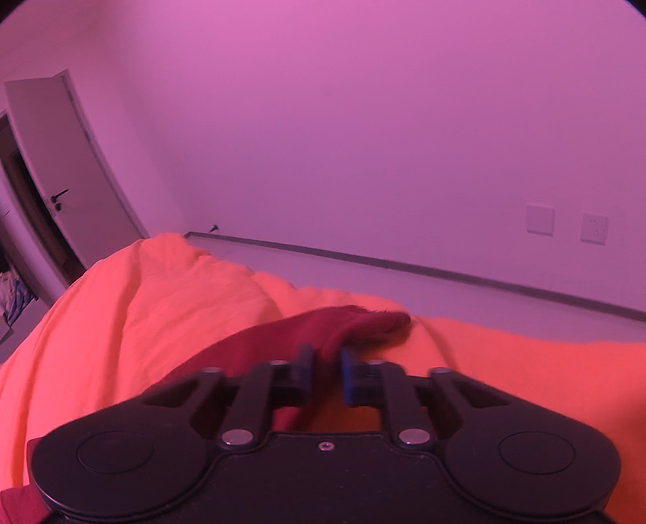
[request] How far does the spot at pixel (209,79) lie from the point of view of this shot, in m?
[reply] 1.19 m
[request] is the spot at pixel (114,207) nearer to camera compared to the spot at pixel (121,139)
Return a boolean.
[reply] false
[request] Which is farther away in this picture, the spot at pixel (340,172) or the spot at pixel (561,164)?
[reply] the spot at pixel (340,172)
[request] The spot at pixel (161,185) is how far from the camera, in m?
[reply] 2.13 m
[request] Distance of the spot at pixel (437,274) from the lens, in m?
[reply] 1.36 m
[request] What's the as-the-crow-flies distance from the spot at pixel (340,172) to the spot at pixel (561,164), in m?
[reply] 0.90 m
